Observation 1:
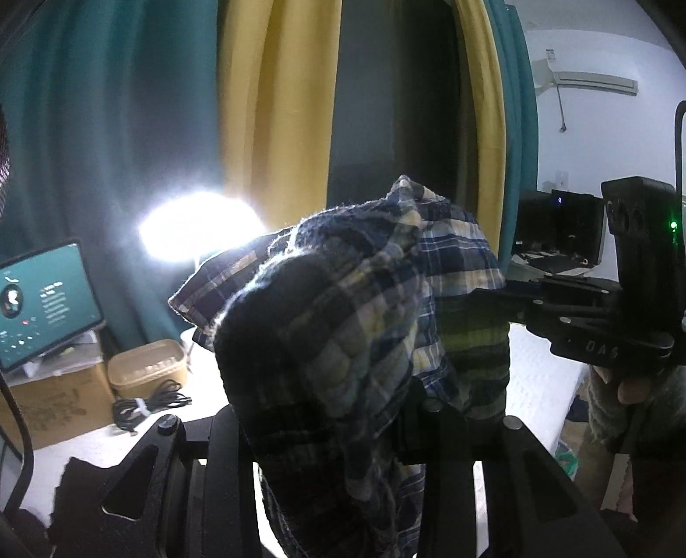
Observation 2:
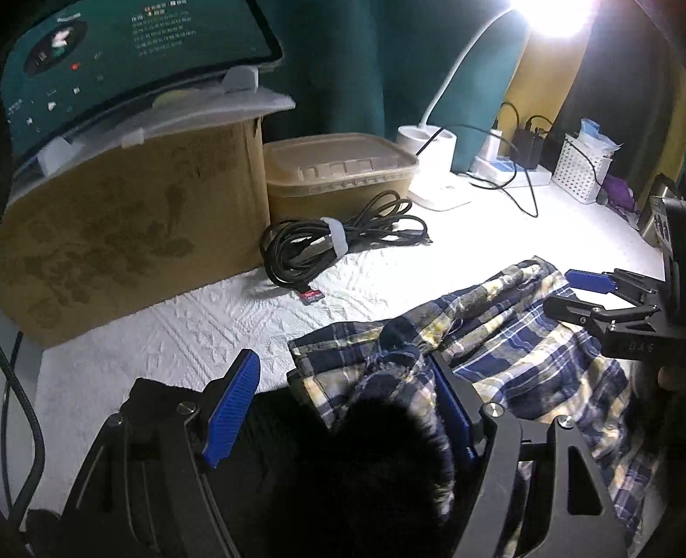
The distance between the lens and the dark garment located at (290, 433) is eleven centimetres.
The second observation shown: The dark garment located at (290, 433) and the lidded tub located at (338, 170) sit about nineteen centimetres from each other.
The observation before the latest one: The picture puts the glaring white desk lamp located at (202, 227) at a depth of thirty-two centimetres.
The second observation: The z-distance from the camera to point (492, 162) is thirty-five centimetres.
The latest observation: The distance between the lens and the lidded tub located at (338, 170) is twenty-one centimetres.
